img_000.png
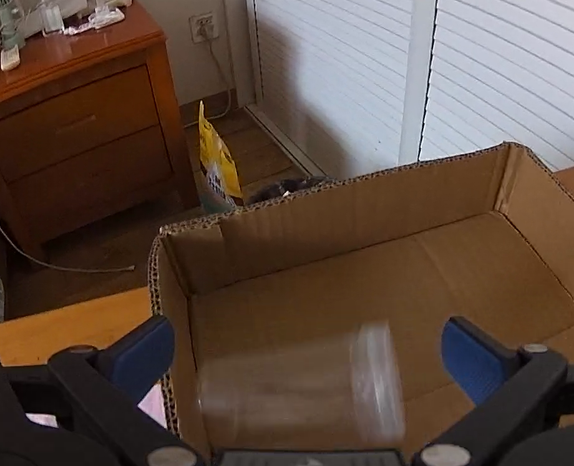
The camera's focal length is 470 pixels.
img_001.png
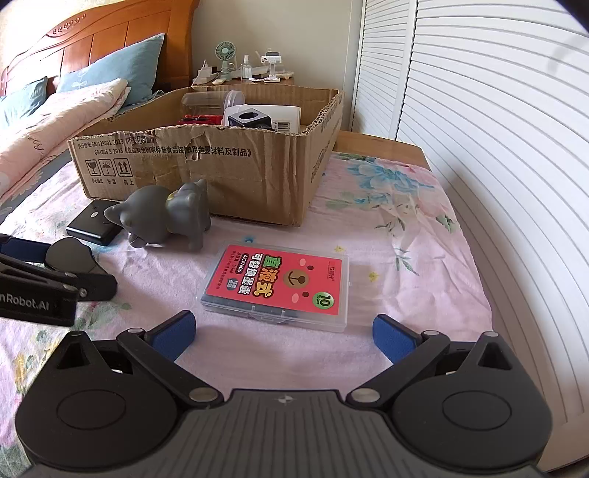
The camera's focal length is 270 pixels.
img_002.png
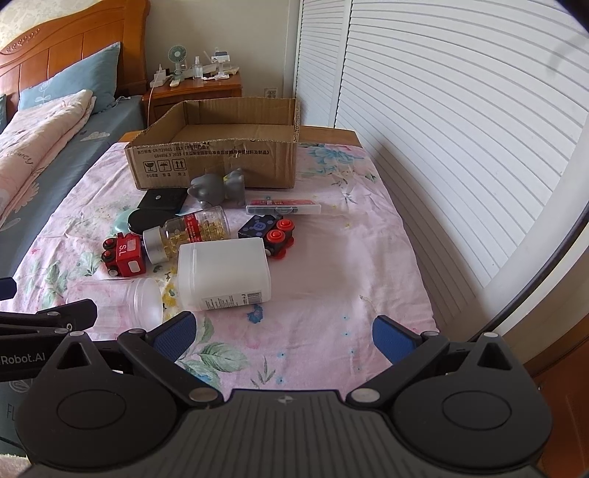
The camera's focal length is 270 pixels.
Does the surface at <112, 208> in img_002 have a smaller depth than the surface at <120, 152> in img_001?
no
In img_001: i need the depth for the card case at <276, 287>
16.0 cm
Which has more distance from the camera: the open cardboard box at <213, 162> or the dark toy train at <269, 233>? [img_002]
the open cardboard box
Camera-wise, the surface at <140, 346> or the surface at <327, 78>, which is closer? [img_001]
the surface at <140, 346>
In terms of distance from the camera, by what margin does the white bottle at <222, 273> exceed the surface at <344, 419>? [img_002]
18.7 cm
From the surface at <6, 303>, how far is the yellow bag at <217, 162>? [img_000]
57.7 cm
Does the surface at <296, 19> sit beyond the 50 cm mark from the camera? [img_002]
yes
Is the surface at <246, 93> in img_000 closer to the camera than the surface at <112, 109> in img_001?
no
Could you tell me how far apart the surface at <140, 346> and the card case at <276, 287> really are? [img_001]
9.5 cm
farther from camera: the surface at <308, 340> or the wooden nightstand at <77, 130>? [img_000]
the wooden nightstand at <77, 130>
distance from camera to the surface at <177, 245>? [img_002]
26.9 cm
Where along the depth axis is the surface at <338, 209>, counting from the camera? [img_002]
36.4 cm
